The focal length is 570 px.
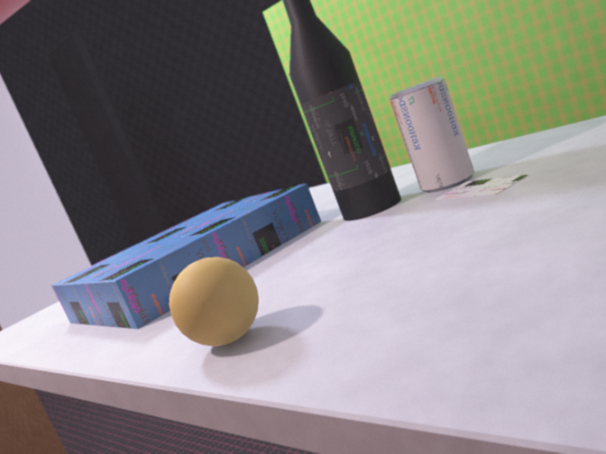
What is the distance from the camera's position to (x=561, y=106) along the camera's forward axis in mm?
986

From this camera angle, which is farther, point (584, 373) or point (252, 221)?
point (252, 221)

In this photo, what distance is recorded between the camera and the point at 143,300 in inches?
22.87

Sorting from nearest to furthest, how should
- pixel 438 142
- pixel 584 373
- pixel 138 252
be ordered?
1. pixel 584 373
2. pixel 438 142
3. pixel 138 252

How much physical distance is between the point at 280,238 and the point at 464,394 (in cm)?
46.2

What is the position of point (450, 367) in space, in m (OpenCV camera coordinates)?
(0.073, 0.069, 0.280)

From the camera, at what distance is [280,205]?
2.320ft

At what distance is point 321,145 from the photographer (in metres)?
0.67

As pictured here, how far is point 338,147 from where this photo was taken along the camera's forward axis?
656mm

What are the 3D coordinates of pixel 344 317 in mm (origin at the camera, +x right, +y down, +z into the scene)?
(29, 63, 396)

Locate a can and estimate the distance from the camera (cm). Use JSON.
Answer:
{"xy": [432, 135], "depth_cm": 64.0}

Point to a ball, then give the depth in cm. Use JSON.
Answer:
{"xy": [214, 301], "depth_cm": 40.1}

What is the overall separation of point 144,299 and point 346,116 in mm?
297

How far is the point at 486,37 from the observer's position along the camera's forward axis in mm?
1022

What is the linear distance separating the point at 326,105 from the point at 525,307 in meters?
0.39

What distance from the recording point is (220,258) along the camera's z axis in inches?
16.82

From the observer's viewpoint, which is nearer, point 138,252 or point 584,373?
point 584,373

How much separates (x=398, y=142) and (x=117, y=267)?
2.461ft

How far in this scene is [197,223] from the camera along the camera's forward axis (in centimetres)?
75.8

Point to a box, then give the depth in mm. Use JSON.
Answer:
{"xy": [160, 258], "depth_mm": 597}

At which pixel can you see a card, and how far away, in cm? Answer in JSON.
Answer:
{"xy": [482, 187], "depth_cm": 59.8}
